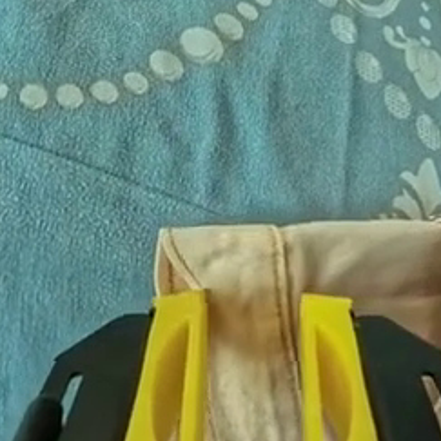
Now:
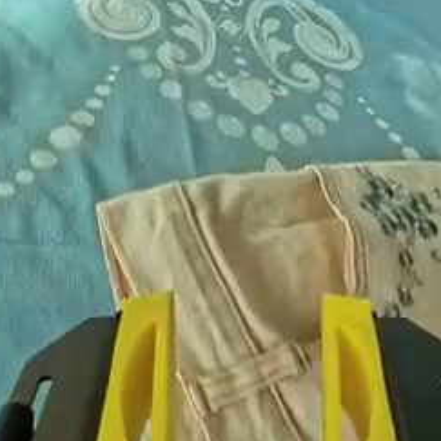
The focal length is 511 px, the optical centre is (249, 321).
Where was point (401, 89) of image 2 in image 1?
out of view
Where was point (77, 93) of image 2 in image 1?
out of view
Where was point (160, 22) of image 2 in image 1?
out of view
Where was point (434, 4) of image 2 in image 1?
out of view
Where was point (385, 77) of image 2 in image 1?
out of view
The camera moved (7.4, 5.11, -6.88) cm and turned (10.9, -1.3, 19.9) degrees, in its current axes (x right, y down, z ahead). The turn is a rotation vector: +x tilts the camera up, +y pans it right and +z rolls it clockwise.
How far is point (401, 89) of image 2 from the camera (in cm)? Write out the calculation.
Match in image 1: out of view, so can't triangulate
Estimated depth ≈ 48.8 cm
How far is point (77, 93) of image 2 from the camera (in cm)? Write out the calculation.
Match in image 1: out of view, so can't triangulate
Estimated depth ≈ 37.1 cm
